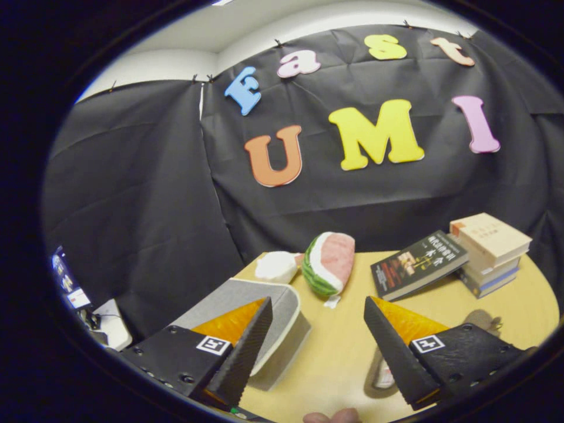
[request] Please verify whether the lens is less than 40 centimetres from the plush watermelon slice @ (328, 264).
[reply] No
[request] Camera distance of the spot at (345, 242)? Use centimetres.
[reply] Approx. 60.4 centimetres
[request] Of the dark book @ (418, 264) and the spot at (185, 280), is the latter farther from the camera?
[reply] Yes
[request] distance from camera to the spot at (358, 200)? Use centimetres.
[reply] Approx. 75.2 centimetres
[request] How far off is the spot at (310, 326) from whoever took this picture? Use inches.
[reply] Approx. 15.5 inches
